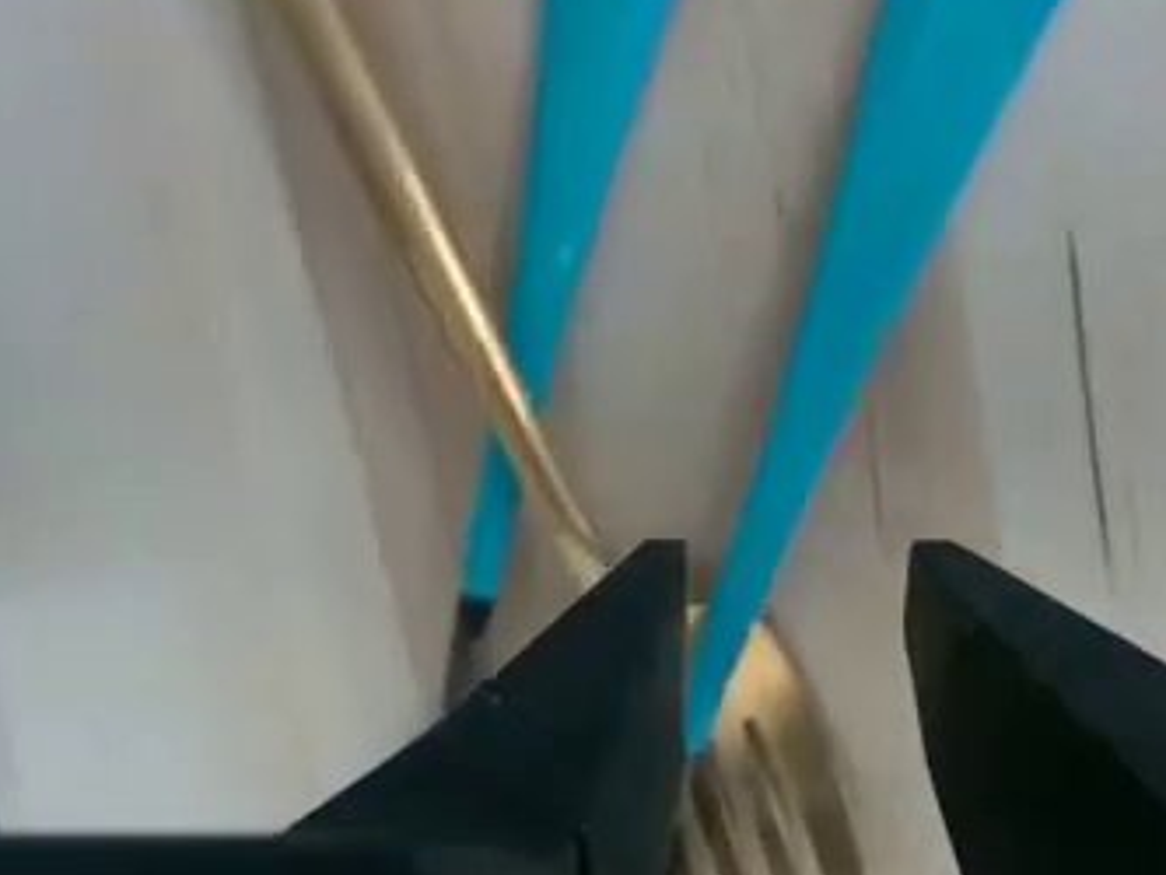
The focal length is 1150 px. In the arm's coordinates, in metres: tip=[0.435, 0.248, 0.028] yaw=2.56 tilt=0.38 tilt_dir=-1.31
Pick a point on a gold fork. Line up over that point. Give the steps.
Gold fork: pixel (390, 159)
Spot straight below the gripper: (860, 558)
Offset right in the picture ≈ -0.054 m
Offset up in the picture ≈ 0.044 m
Picture right, in the arm's axes = (cos(yaw), sin(yaw)) = (cos(2.56), sin(2.56)) = (-0.836, 0.549)
Picture up, in the arm's axes = (-sin(yaw), cos(yaw)) = (-0.549, -0.836)
Move = offset right · picture right + offset up · picture up = -0.054 · (-0.836, 0.549) + 0.044 · (-0.549, -0.836) = (0.021, -0.066) m
Target = tip + move = (0.435, 0.248) + (0.021, -0.066) = (0.456, 0.182) m
Distance to move = √(0.021² + (-0.066)²) = 0.069 m
Already lined up (within 0.02 m)? 0.069 ≥ 0.02, so no
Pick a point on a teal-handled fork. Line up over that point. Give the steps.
Teal-handled fork: pixel (905, 169)
Spot straight below the gripper: (860, 558)
Offset right in the picture ≈ 0.004 m
Offset up in the picture ≈ 0.041 m
Picture right, in the arm's axes = (cos(yaw), sin(yaw)) = (cos(2.56), sin(2.56)) = (-0.836, 0.549)
Picture up, in the arm's axes = (-sin(yaw), cos(yaw)) = (-0.549, -0.836)
Move = offset right · picture right + offset up · picture up = 0.004 · (-0.836, 0.549) + 0.041 · (-0.549, -0.836) = (-0.026, -0.032) m
Target = tip + move = (0.435, 0.248) + (-0.026, -0.032) = (0.409, 0.216) m
Distance to move = √((-0.026)² + (-0.032)²) = 0.041 m
Already lined up (within 0.02 m)? 0.041 ≥ 0.02, so no
